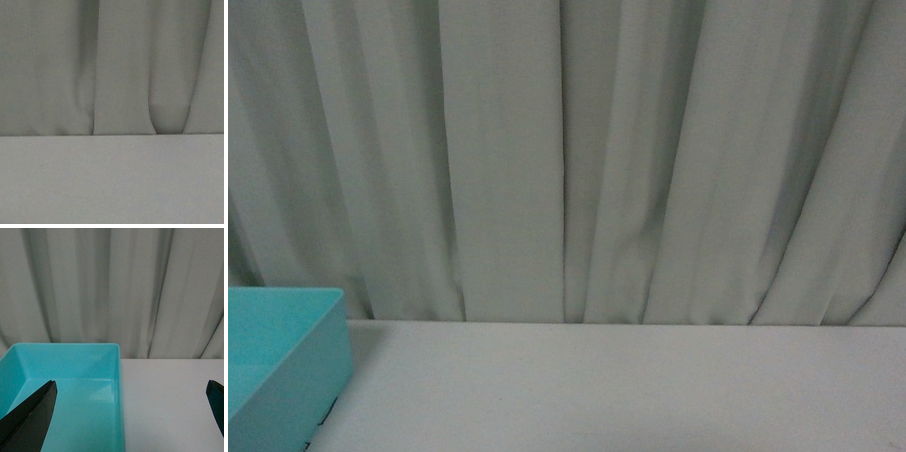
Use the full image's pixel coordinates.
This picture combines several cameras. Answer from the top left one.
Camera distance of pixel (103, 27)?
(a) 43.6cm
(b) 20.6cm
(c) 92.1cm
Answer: (a) 43.6cm
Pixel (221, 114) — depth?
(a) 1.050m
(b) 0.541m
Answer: (b) 0.541m
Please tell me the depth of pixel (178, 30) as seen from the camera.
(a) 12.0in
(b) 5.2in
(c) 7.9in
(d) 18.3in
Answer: (d) 18.3in
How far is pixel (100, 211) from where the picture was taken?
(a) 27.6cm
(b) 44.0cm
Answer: (b) 44.0cm
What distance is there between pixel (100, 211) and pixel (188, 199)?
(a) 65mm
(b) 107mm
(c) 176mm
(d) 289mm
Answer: (b) 107mm
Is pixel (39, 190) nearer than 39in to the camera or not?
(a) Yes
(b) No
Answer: (a) Yes
